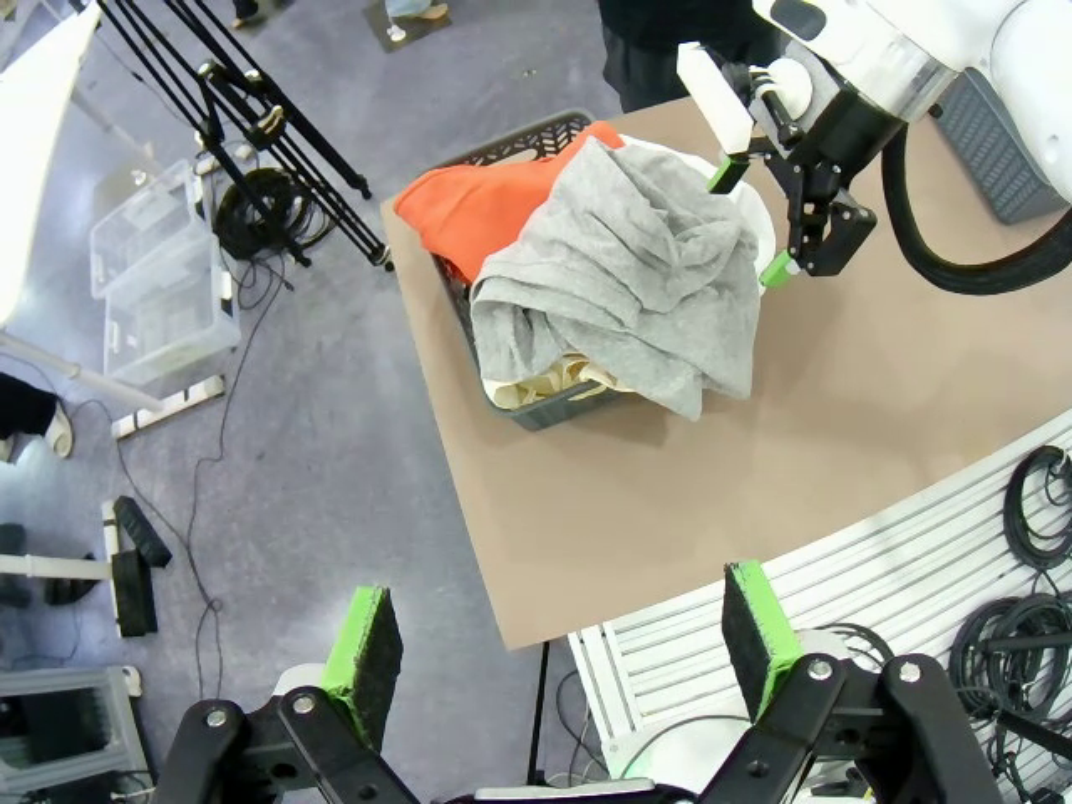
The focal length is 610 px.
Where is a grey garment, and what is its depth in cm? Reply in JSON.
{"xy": [630, 272], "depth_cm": 47.3}
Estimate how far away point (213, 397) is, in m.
1.754
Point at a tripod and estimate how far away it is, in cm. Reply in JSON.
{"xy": [213, 91], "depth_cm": 104.3}
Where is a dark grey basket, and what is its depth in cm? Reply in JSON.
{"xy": [545, 138], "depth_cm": 64.9}
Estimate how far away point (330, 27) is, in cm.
213.5
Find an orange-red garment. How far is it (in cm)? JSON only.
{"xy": [466, 210], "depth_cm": 54.3}
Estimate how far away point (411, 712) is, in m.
1.444
